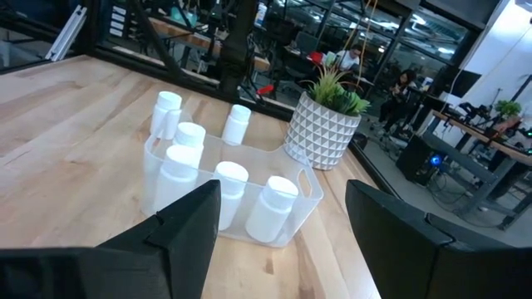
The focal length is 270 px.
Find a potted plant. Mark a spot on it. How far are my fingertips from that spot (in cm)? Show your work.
Where the fingertips would meet: pixel (289, 195), depth ≈ 10.9 cm
Potted plant: pixel (326, 117), depth ≈ 51.0 cm
Forward = object depth - fingertip depth = 51.0 - 10.9 = 40.1 cm
Right of the fingertips ≈ 10.8 cm
Down from the fingertips ≈ -7.8 cm
Distance = √(forward² + right² + down²) = √(40.1² + 10.8² + (-7.8)²) = 42.3 cm
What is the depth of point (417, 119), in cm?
353.9
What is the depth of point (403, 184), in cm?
300.4
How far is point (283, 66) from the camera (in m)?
3.482
